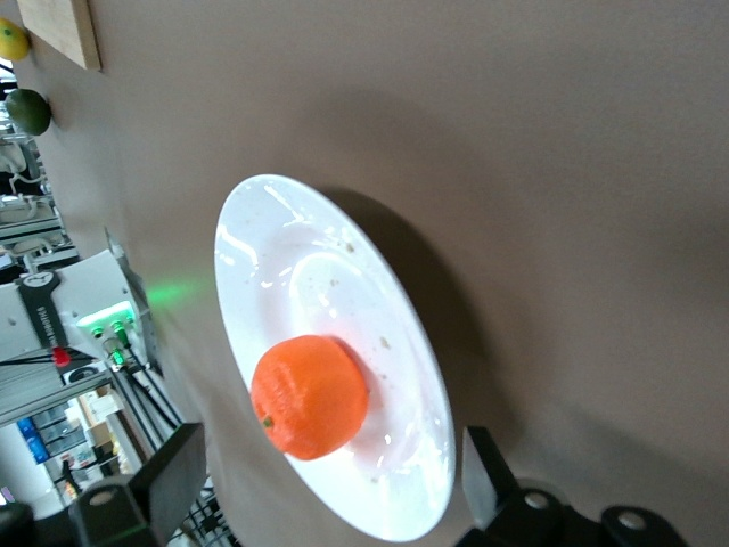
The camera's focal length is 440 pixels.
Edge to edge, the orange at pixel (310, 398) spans 64 mm.
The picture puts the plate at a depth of 284 mm.
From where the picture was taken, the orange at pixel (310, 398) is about 241 mm away.
